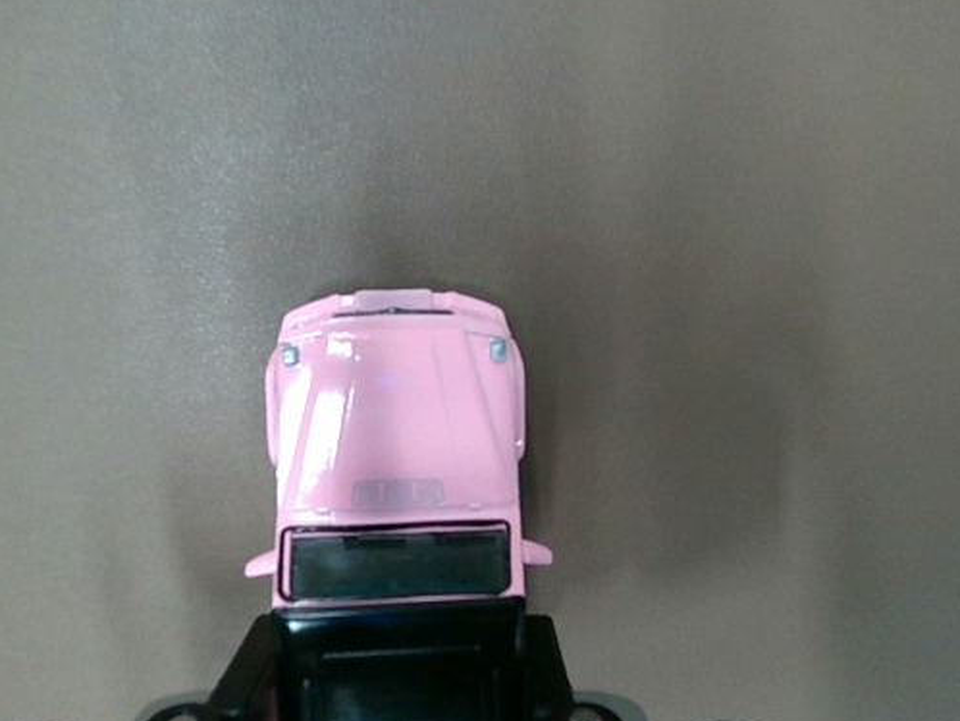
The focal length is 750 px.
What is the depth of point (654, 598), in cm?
17.4
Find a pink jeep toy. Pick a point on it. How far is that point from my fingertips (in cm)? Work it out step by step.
Where the fingertips would meet: at (402, 653), depth ≈ 16.4 cm
Pink jeep toy: at (394, 386), depth ≈ 13.4 cm
Forward = object depth - fingertip depth = 13.4 - 16.4 = -3.0 cm
Right of the fingertips ≈ 0.0 cm
Down from the fingertips ≈ -5.9 cm
Straight-line distance = √(forward² + right² + down²) = √((-3.0)² + 0.0² + (-5.9)²) = 6.6 cm
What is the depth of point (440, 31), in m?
0.154
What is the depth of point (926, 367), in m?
0.169
